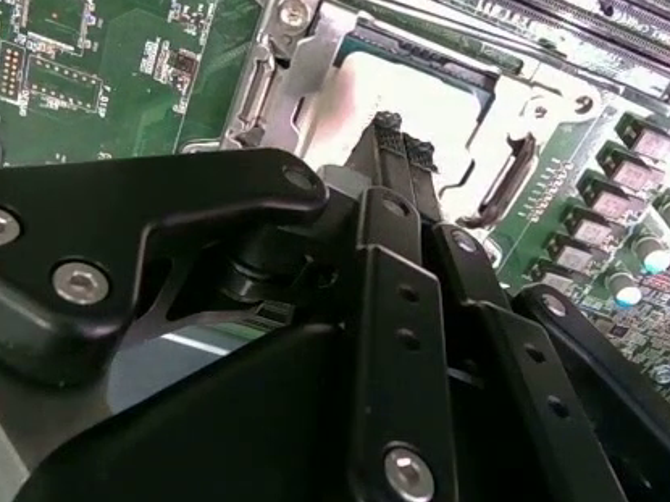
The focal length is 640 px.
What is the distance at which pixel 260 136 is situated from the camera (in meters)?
0.17

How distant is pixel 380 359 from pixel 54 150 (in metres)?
0.15

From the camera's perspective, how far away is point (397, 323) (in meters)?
0.09

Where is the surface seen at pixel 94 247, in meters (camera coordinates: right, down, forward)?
(-0.029, 0.000, 0.077)

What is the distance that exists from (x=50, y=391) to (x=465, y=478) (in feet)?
0.16

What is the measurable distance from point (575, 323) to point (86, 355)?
0.08 m

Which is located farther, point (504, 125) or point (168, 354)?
point (168, 354)

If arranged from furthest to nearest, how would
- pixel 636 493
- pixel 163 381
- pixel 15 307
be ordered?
pixel 163 381
pixel 636 493
pixel 15 307

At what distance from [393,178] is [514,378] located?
6.0 cm

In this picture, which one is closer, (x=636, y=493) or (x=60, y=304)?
(x=60, y=304)

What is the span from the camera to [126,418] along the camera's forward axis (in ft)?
0.22

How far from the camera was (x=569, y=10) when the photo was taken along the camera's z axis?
0.16 metres

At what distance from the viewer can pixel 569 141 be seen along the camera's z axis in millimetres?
178

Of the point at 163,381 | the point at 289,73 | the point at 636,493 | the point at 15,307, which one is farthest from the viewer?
the point at 163,381

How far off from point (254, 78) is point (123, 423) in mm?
117

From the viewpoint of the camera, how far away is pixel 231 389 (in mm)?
74

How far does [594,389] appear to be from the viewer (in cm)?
10.5

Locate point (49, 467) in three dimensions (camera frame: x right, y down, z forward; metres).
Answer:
(-0.025, 0.019, 0.058)

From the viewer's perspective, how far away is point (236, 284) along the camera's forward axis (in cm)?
10.8

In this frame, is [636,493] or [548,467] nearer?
[548,467]

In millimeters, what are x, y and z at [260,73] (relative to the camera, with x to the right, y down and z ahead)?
(-19, -46, 162)

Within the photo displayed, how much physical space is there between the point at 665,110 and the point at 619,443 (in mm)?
110

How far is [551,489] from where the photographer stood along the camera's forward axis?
71mm
